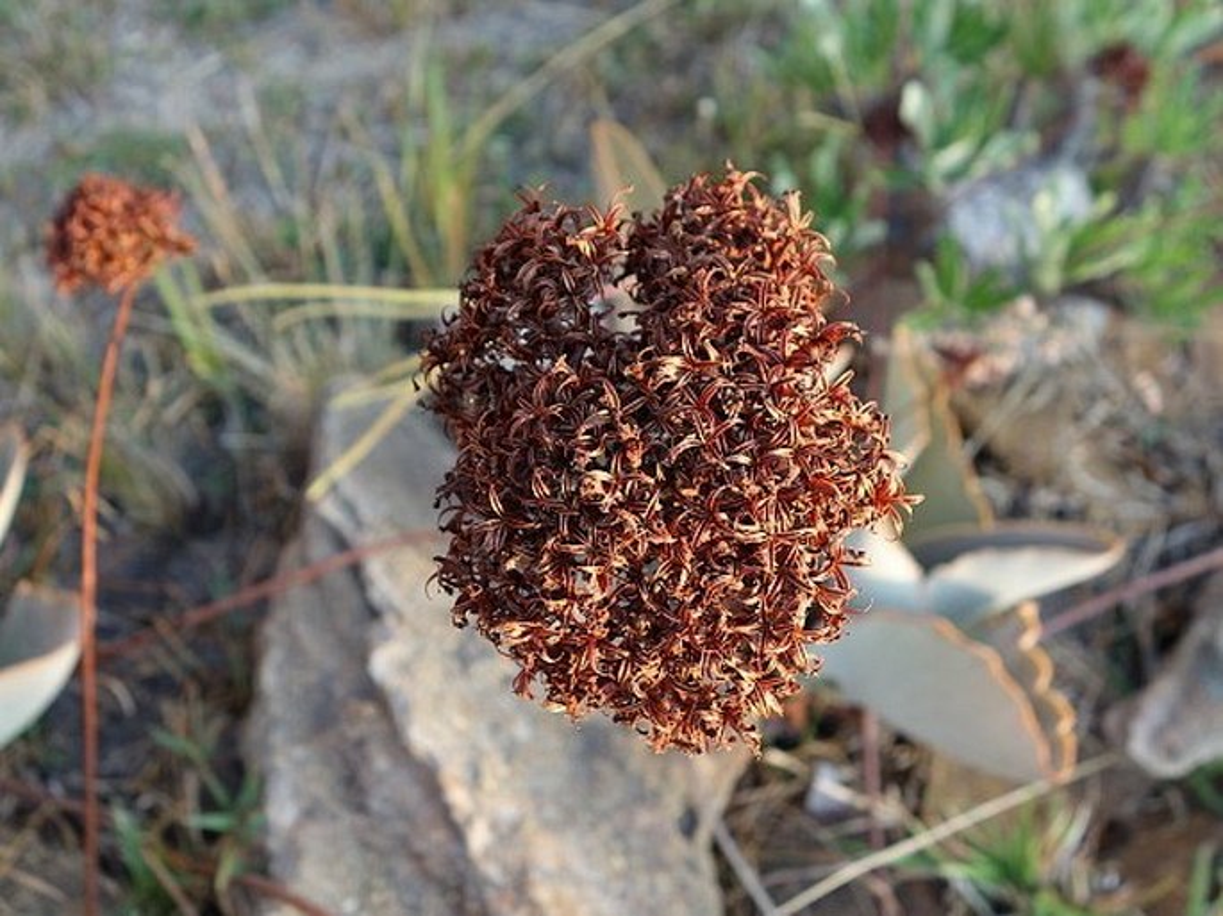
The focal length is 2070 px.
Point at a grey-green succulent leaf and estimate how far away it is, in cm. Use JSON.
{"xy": [950, 693], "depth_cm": 73.2}
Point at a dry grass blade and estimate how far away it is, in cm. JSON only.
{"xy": [365, 441], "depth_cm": 81.6}
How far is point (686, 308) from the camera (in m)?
0.562
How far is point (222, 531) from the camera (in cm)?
91.9
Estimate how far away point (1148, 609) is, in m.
0.874
